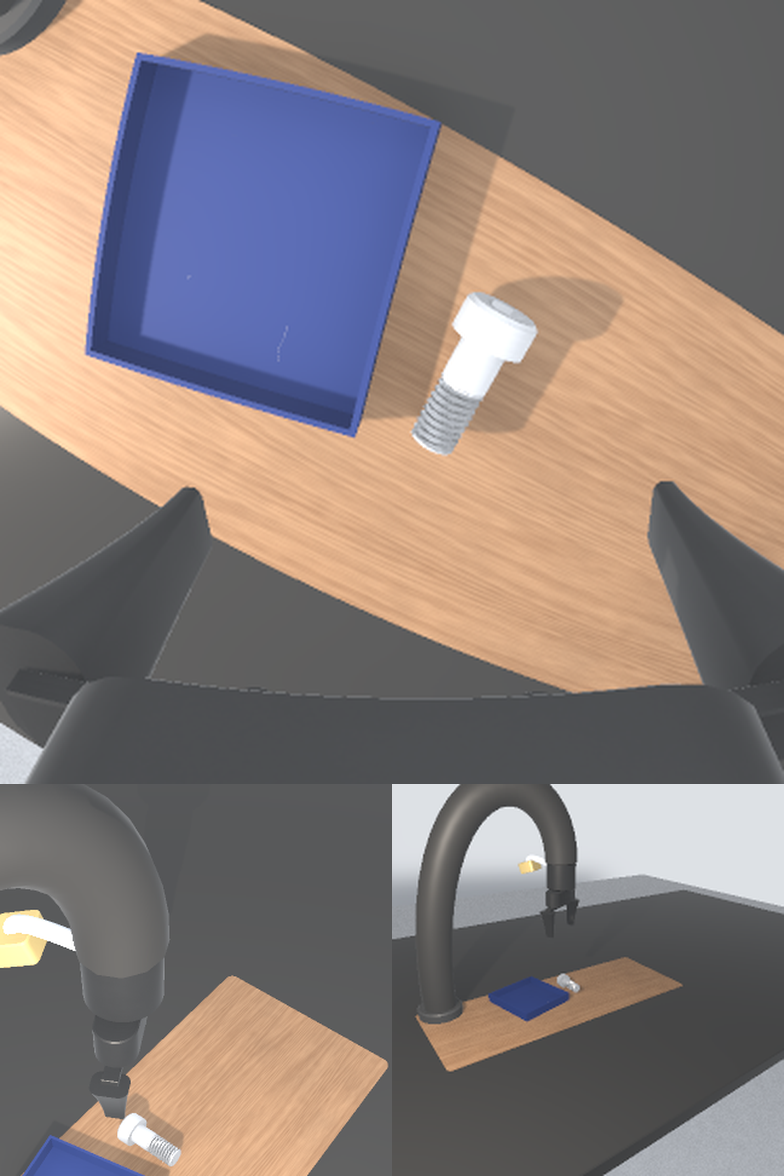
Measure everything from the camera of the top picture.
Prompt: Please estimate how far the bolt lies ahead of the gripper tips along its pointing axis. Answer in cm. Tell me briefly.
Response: The bolt is 12.4 centimetres ahead.

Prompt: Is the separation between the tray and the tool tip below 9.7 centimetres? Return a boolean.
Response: false

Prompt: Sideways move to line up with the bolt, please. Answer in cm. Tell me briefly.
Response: About 1.1 centimetres right, I think.

